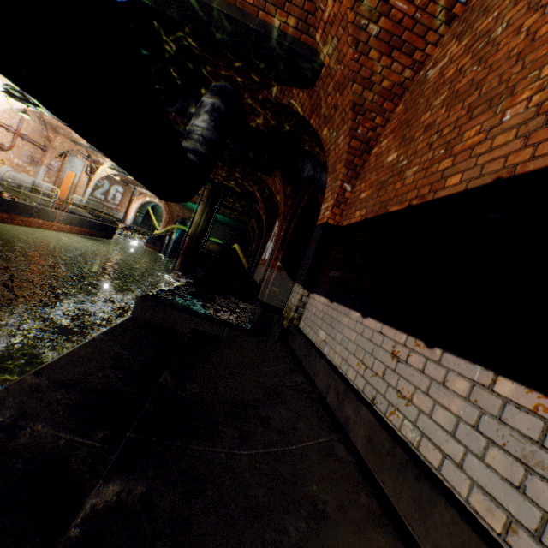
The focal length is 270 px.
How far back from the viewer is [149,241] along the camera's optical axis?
2967 cm

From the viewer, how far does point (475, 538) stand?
0.98 meters

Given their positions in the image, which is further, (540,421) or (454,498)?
(454,498)

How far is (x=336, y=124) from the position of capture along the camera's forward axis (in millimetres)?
4090

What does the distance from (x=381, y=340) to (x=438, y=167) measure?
1.46 metres

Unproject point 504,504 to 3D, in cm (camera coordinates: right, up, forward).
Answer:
(86, -86, 102)

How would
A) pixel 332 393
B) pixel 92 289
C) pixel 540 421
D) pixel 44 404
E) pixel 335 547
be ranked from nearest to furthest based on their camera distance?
pixel 540 421 < pixel 335 547 < pixel 44 404 < pixel 332 393 < pixel 92 289

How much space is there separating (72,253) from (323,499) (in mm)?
23478

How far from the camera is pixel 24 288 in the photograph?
1542 centimetres

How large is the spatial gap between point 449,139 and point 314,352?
2.29 metres

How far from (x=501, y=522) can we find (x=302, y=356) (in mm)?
2267

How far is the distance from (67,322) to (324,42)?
1753 cm

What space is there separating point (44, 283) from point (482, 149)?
2199 centimetres

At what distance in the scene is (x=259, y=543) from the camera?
118cm

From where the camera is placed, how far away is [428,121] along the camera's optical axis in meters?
2.66

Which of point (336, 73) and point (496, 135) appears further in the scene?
point (336, 73)

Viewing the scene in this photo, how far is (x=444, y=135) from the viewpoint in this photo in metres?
2.30

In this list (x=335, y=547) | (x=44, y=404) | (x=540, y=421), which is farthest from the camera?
(x=44, y=404)

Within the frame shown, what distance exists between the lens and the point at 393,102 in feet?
11.7

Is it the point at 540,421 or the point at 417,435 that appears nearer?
the point at 540,421

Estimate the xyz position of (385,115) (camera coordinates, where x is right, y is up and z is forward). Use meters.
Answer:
(1.49, 2.12, 3.65)

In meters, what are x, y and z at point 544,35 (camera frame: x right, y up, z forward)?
(1.66, 1.46, 1.68)

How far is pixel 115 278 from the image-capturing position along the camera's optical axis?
27.6m
